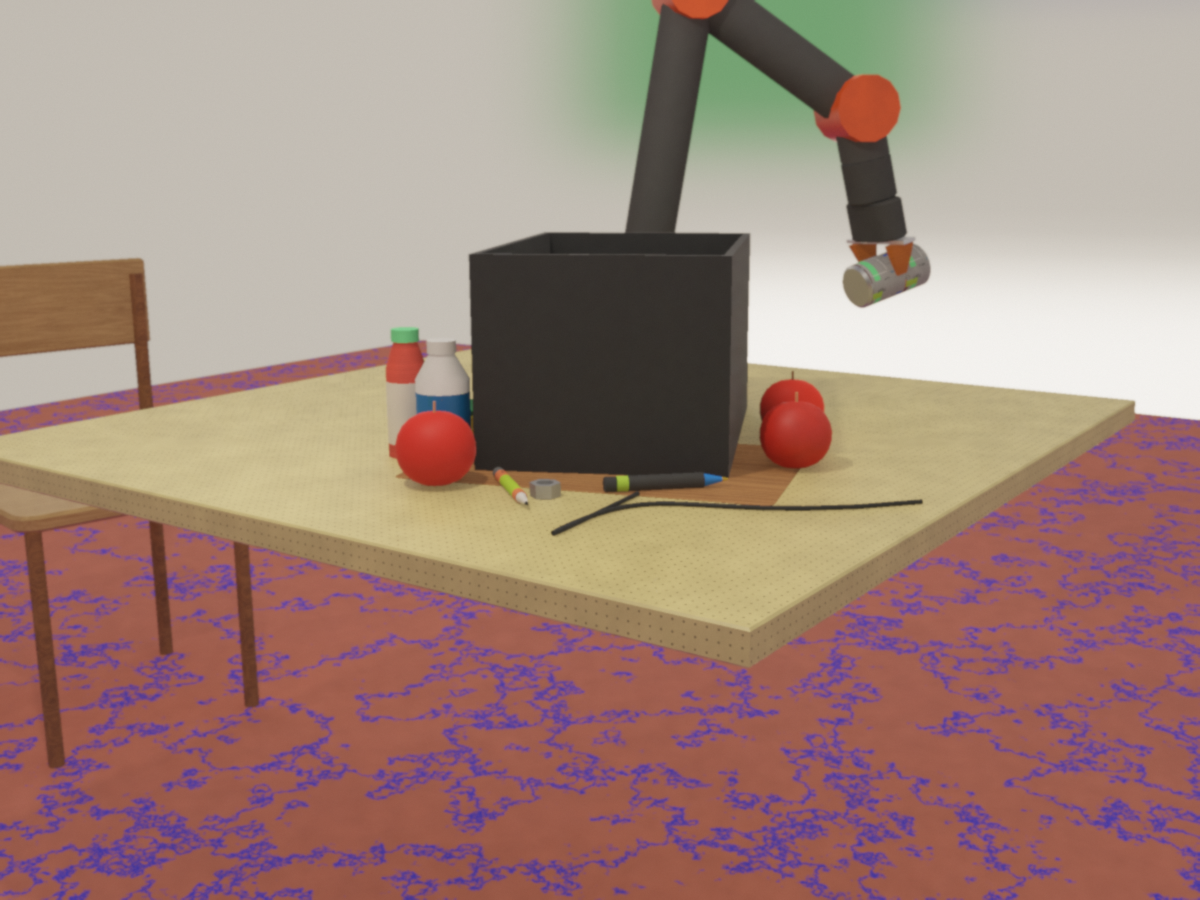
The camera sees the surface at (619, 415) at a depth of 1.31 m.
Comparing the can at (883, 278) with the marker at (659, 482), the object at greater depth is the can.
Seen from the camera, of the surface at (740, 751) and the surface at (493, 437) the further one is the surface at (740, 751).
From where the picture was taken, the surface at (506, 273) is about 1.30 m away.
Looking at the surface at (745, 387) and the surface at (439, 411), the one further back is the surface at (745, 387).
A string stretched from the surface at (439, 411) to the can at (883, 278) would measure 0.87 m.
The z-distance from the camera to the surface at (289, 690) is 2.64 m.
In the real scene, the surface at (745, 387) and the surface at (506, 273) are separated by 0.42 m, point to point.
